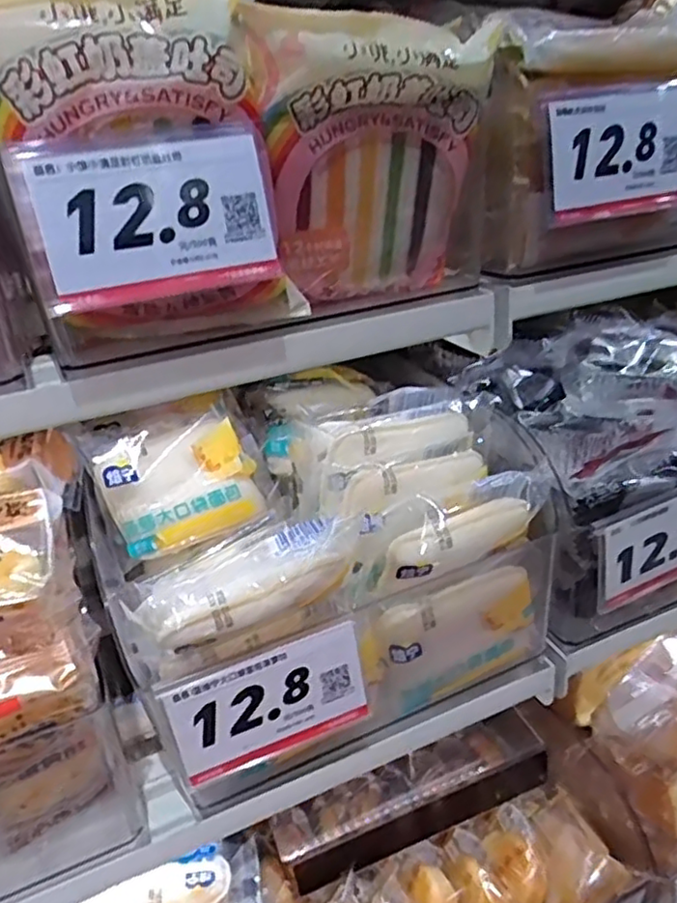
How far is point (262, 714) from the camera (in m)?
0.324
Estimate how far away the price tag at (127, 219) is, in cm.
28.6
